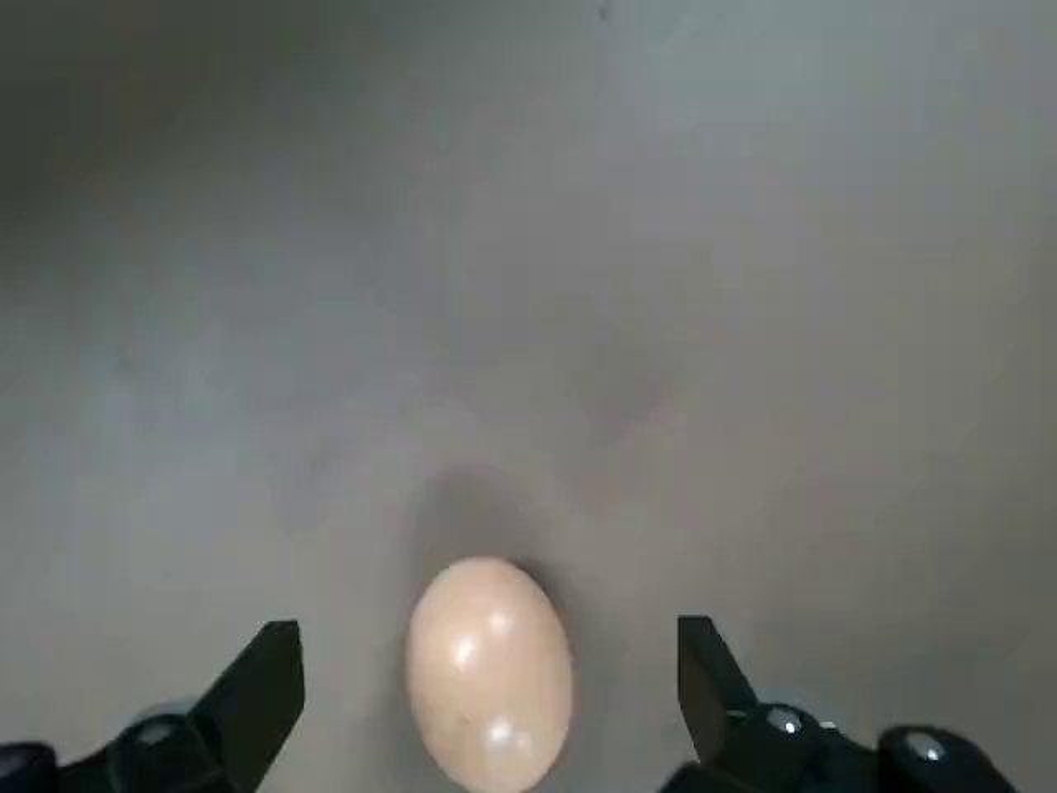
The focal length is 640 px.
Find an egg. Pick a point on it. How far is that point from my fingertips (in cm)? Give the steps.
Where the fingertips would meet: at (495, 623), depth: about 15.6 cm
Egg: at (486, 653), depth: about 14.5 cm
Forward = object depth - fingertip depth = 14.5 - 15.6 = -1.1 cm
Right of the fingertips: about -0.2 cm
Down from the fingertips: about 0.3 cm
Straight-line distance = sqrt(forward^2 + right^2 + down^2) = sqrt((-1.1)^2 + (-0.2)^2 + 0.3^2) = 1.2 cm
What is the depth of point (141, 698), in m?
0.180
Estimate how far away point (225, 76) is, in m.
0.205
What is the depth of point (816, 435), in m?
0.205
